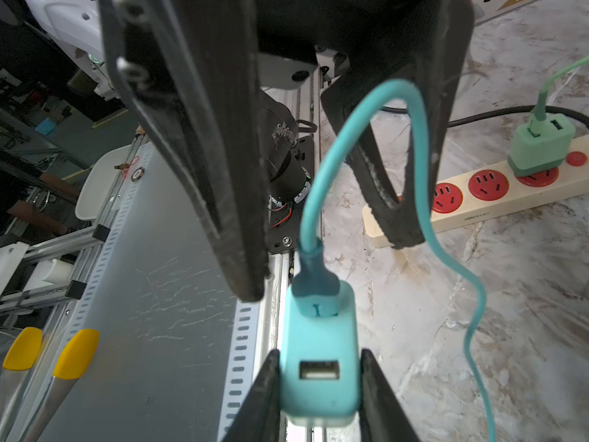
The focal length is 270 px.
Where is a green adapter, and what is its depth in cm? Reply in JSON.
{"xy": [542, 139], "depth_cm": 23.6}
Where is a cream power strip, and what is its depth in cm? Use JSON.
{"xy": [486, 193], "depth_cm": 27.9}
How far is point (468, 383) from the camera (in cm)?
23.8
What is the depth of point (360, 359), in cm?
8.9
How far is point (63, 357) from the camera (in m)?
0.393
